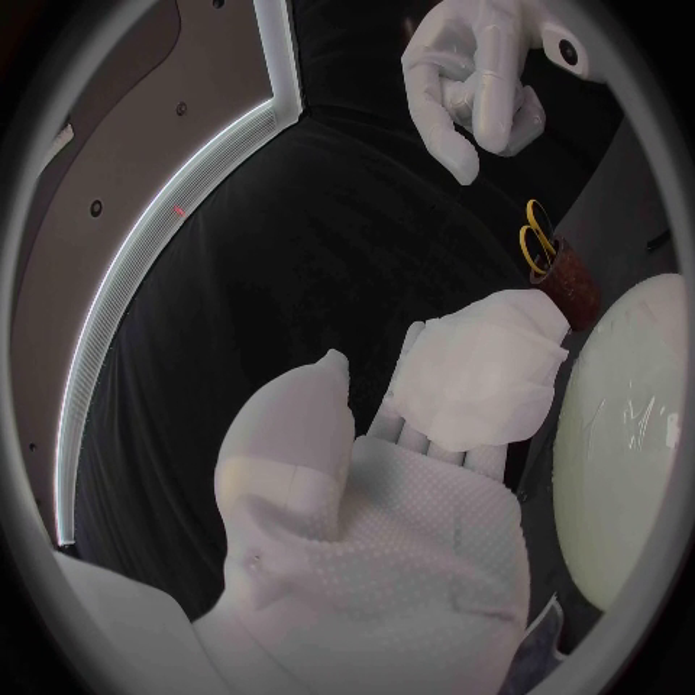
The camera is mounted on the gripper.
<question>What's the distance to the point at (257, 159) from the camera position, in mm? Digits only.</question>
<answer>912</answer>
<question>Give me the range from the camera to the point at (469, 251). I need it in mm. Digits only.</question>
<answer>636</answer>
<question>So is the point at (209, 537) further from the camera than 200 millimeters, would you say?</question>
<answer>Yes</answer>
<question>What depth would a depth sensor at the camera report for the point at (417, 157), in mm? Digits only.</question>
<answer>755</answer>
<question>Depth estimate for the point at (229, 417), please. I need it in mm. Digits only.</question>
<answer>575</answer>
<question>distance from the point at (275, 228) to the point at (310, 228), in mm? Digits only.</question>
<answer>161</answer>
